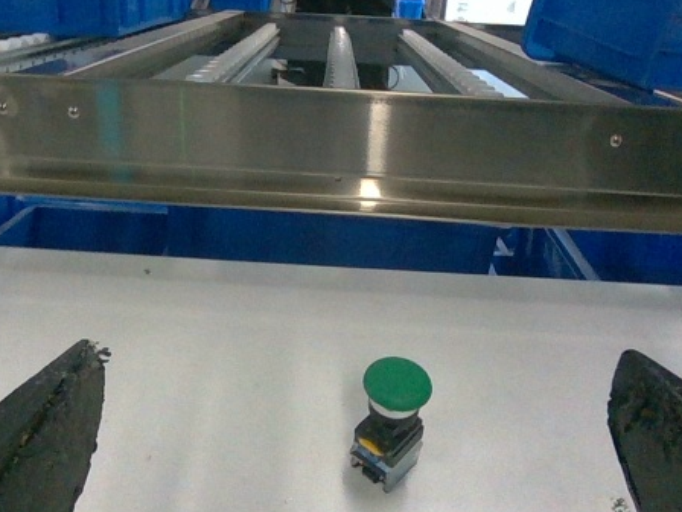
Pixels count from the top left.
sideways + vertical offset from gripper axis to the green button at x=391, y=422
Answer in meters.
It's 0.041 meters to the right and 0.192 meters down in the gripper's frame.

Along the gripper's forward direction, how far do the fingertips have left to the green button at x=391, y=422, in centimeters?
Around 15.8 centimeters forward.

